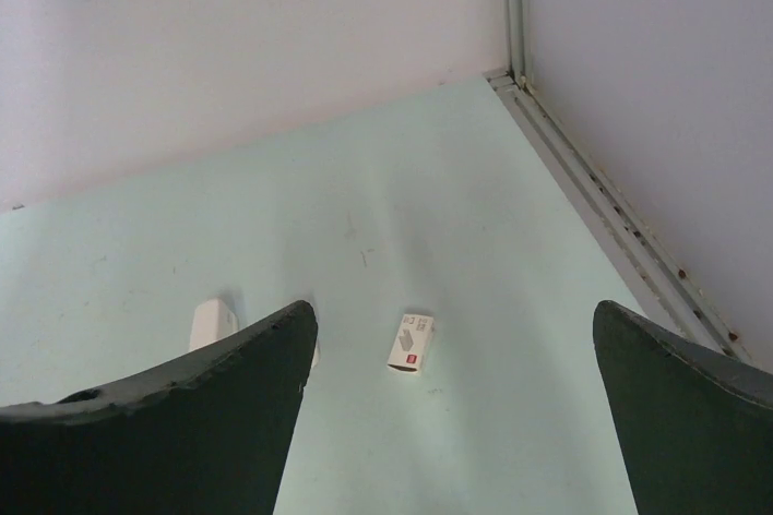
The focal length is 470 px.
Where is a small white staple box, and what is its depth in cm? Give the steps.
Position in the image: (416, 330)
Edge pixels: (402, 372), (420, 315)
Apparent span = √((420 − 402)² + (372 − 315)²) = 60 px
Real span ≈ 5.6 cm
Depth = focal length × real span / apparent span = 470 × 5.6 / 60 = 43.9 cm
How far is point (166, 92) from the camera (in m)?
0.652
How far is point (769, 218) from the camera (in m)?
0.363
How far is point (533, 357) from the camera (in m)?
0.424
